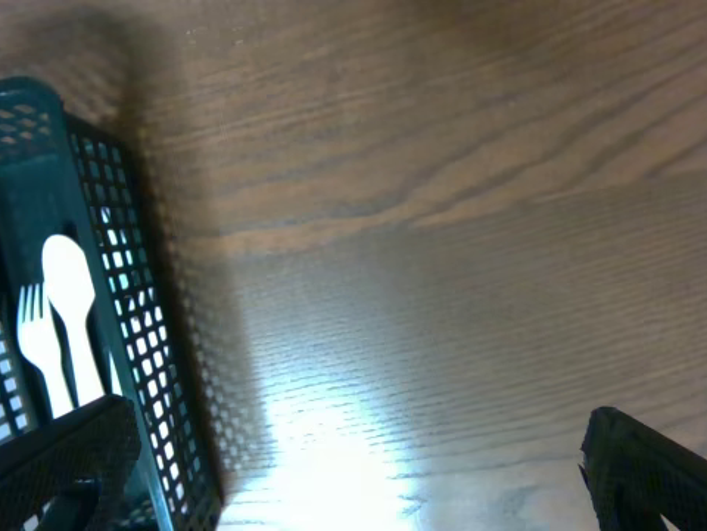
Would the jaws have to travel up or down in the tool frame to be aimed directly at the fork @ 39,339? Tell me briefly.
Go down.
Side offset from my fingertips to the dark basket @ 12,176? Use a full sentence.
The lateral shift required before the jaws line up with the dark basket @ 12,176 is 0.224 m left.
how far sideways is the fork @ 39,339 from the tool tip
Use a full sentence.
Compared with the fingertips, the fork @ 39,339 sits off to the side by 0.208 m left.
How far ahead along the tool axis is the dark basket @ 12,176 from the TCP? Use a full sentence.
Measured along the approach axis, the fingertips are short of the dark basket @ 12,176 by 0.229 m.
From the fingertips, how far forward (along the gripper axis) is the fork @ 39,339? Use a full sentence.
The approach-axis offset between the TCP and the fork @ 39,339 is 0.187 m.
